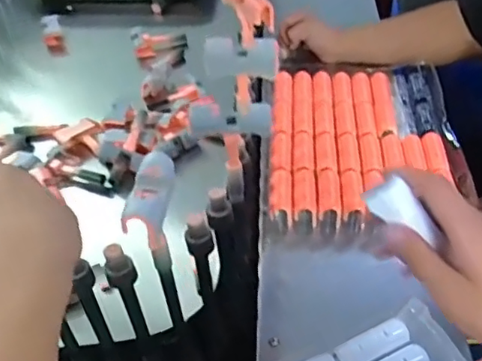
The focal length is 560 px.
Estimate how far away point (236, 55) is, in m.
0.578
